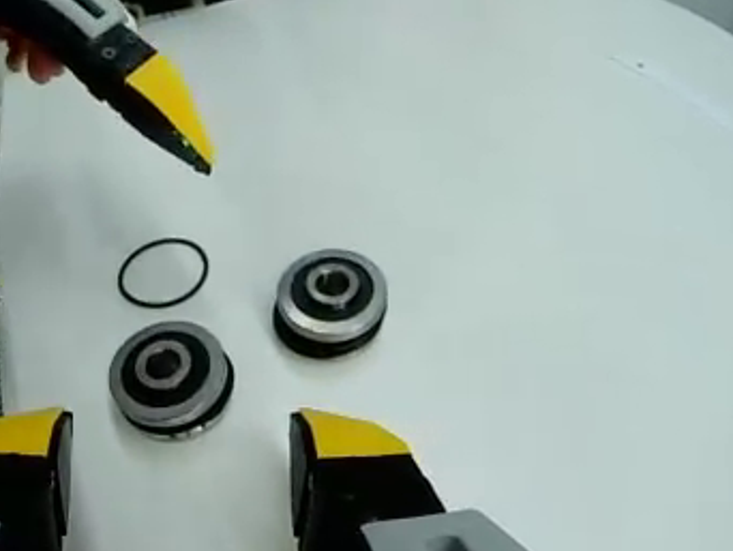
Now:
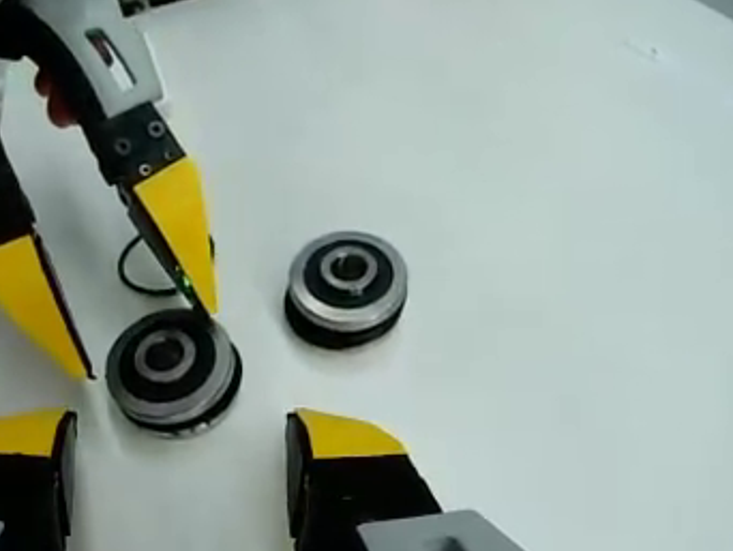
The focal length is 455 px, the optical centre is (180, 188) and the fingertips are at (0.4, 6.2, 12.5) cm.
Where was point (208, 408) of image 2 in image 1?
[203, 412]
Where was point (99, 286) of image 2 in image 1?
[100, 298]
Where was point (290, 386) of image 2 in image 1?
[279, 393]
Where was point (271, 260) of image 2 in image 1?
[260, 276]
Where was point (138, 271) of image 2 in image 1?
[136, 284]
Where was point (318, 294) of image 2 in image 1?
[304, 308]
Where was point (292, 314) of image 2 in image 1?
[280, 326]
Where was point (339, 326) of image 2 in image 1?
[324, 338]
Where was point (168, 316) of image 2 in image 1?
[165, 327]
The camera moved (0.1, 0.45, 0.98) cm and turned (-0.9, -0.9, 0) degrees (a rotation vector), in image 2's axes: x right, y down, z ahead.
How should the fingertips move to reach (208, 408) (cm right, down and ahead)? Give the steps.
Match in image 1: (203, 412)
Lens distortion: too large to triangulate
Estimated depth ≈ 12.4 cm
Right of the camera ≈ 0.8 cm
Down from the camera ≈ 6.5 cm
From the fingertips = (right, down, depth) − fingertips = (0.8, 6.5, 12.4) − (0.4, 6.2, 12.5) = (0.4, 0.3, -0.1) cm
Would the fingertips close on that exact spot? yes
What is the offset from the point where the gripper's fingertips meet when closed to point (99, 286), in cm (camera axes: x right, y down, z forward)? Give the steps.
Match in image 1: (100, 298)
Lens distortion: small
Corrected for the turn = (100, 298) rotated by (0.9, 0.9, 0) degrees = (108, 290)
Parallax in x = 108 − 99 = 9 px, too small to triangulate
Estimated depth ≈ 19.3 cm
Right of the camera = (x − centre x) × depth ÷ focal length = (99 − 180) × 19.3 ÷ 455 = -3.4 cm
Down from the camera = (y − centre y) × depth ÷ focal length = (286 − 188) × 19.3 ÷ 455 = 4.2 cm
From the fingertips = (right, down, depth) − fingertips = (-3.4, 4.2, 19.3) − (0.4, 6.2, 12.5) = (-3.8, -2.0, 6.8) cm
Would the fingertips close on that exact spot? no
